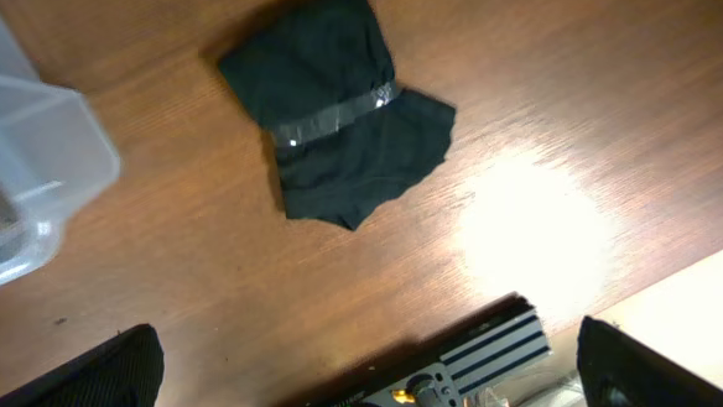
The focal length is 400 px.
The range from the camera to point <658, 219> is 397mm.
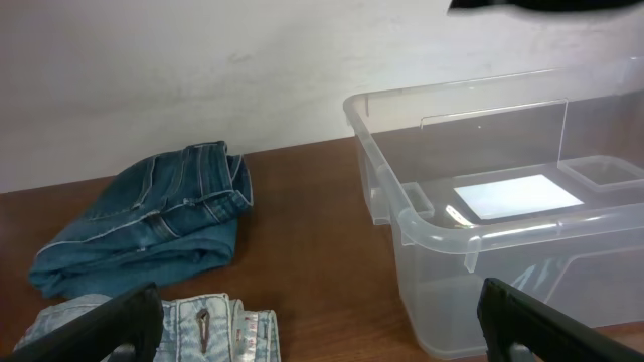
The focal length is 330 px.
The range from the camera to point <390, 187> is 218mm.
